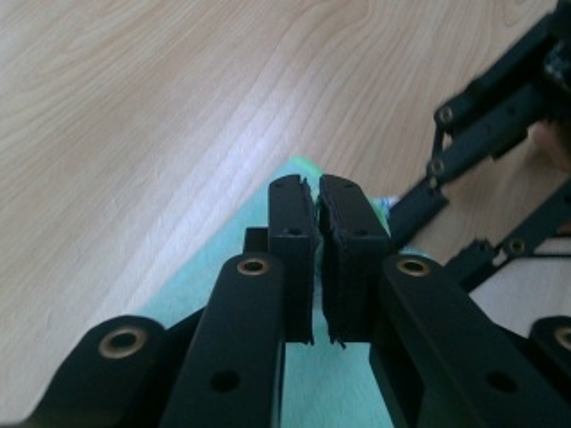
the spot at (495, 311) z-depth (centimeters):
20.0
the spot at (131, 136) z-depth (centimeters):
20.6
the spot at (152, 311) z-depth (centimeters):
17.6
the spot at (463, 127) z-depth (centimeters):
17.5
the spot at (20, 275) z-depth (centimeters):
17.5
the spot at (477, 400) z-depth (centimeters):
4.7
